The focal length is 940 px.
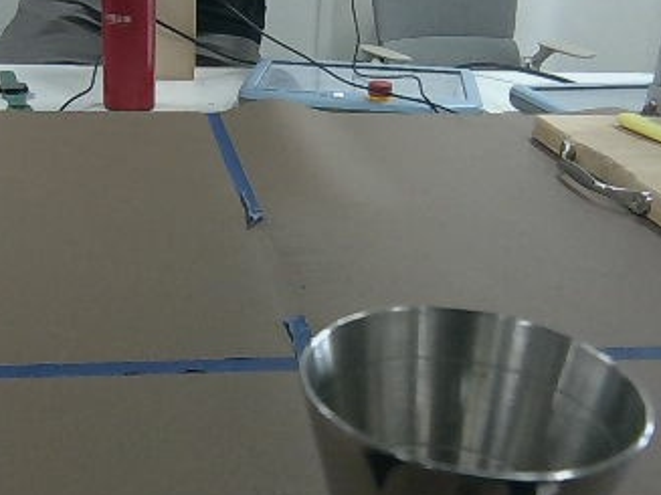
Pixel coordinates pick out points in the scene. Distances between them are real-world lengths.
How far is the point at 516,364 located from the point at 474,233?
0.38 m

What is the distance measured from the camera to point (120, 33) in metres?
1.09

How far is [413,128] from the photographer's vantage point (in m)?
0.73

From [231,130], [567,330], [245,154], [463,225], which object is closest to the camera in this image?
[567,330]

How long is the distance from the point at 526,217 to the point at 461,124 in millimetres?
205

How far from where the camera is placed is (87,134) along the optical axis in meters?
0.66

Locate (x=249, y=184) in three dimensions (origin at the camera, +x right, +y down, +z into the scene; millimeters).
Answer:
(-50, -39, 578)

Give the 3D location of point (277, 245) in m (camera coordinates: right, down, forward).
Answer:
(-0.028, -0.001, 0.490)

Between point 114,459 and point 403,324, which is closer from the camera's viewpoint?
point 403,324

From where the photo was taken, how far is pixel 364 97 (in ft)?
3.73

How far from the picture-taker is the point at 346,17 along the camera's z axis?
105.04 inches

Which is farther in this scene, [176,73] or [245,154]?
[176,73]

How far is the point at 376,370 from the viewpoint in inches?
6.01

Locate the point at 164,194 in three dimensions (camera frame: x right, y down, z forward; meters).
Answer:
(-0.098, -0.031, 0.552)

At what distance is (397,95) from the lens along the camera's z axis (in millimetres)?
1123

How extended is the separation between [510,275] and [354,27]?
2.30 meters

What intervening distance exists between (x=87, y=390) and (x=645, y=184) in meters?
0.37

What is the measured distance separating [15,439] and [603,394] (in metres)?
0.23

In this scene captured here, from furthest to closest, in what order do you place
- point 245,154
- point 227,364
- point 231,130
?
point 231,130, point 245,154, point 227,364

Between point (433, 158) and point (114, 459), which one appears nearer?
point (114, 459)

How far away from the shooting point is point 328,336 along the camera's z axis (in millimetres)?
145

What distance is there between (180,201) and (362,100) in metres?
0.62

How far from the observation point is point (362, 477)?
0.13 m
